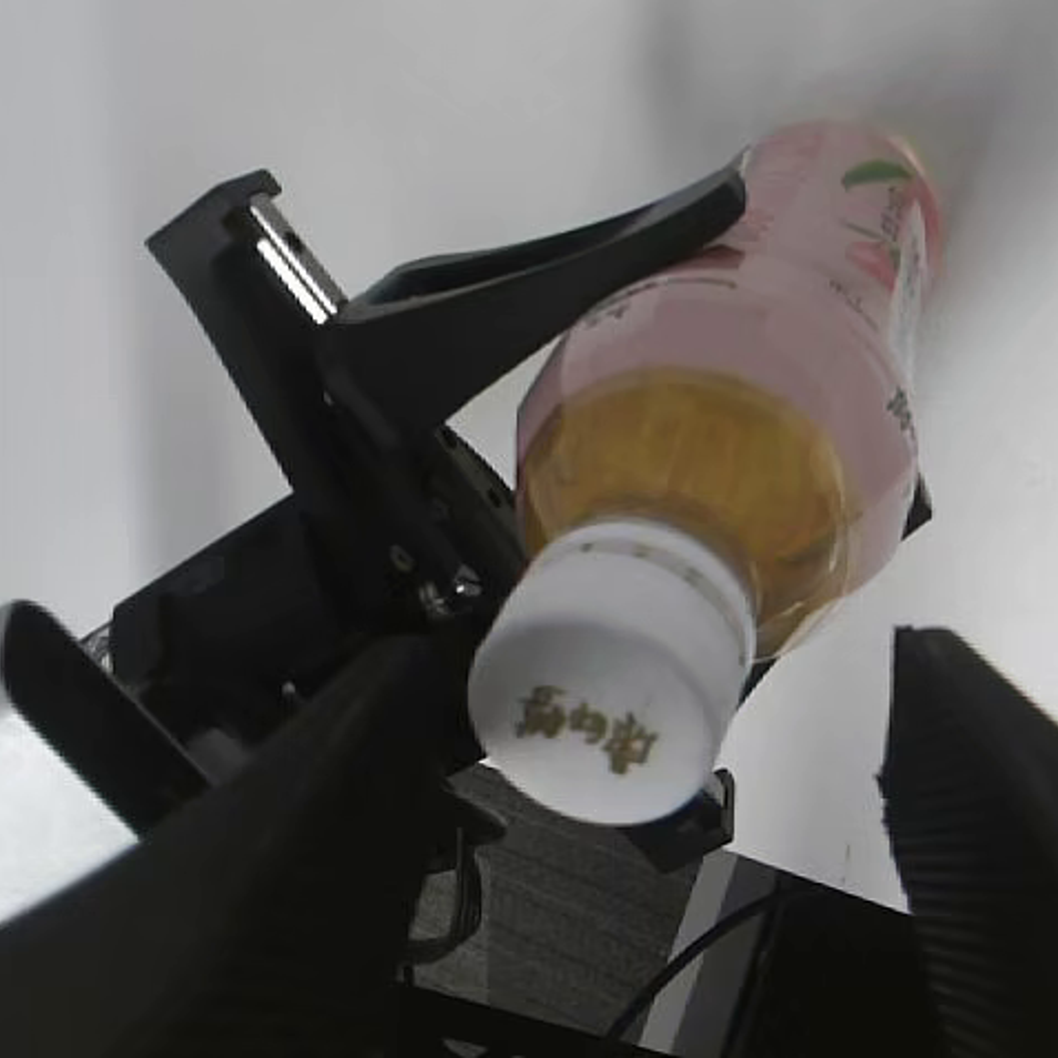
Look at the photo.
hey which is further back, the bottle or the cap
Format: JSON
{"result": "bottle"}

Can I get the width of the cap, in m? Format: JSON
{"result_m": 0.025}

